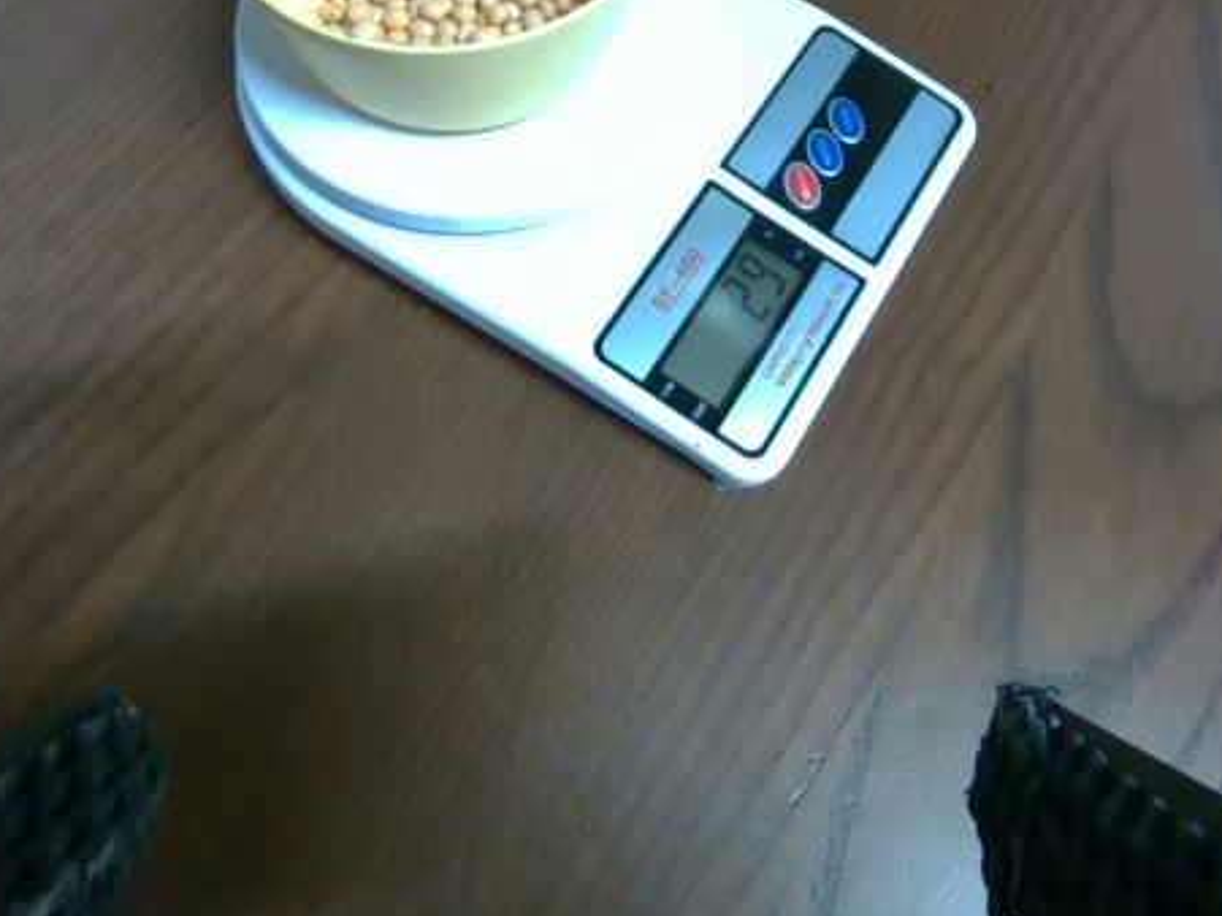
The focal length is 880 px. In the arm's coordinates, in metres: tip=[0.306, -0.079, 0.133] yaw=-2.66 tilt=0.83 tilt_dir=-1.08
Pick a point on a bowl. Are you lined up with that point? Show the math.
Bowl: at (437, 71)
Spot straight below the gripper: (572, 769)
Error right in the picture ≈ -0.033 m
Error up in the picture ≈ 0.153 m
Picture right, in the arm's axes = (cos(yaw), sin(yaw)) = (cos(-2.66), sin(-2.66)) = (-0.886, -0.463)
Picture up, in the arm's axes = (-sin(yaw), cos(yaw)) = (0.463, -0.886)
Move = error right × picture right + error up × picture up = -0.033 × (-0.886, -0.463) + 0.153 × (0.463, -0.886) = (0.100, -0.120) m
Goal = tip + move = (0.306, -0.079) + (0.100, -0.120) = (0.406, -0.199) m
Length of the move = √(0.100² + (-0.120)²) = 0.156 m
Lined up (within 0.02 m)? 0.156 ≥ 0.02, so no
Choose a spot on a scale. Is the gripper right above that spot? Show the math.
Scale: at (597, 250)
Spot straight below the gripper: (572, 769)
Error right in the picture ≈ 0.006 m
Error up in the picture ≈ 0.138 m
Picture right, in the arm's axes = (cos(yaw), sin(yaw)) = (cos(-2.66), sin(-2.66)) = (-0.886, -0.463)
Picture up, in the arm's axes = (-sin(yaw), cos(yaw)) = (0.463, -0.886)
Move = error right × picture right + error up × picture up = 0.006 × (-0.886, -0.463) + 0.138 × (0.463, -0.886) = (0.059, -0.125) m
Goal = tip + move = (0.306, -0.079) + (0.059, -0.125) = (0.365, -0.204) m
Length of the move = √(0.059² + (-0.125)²) = 0.138 m
Lined up (within 0.02 m)? 0.138 ≥ 0.02, so no
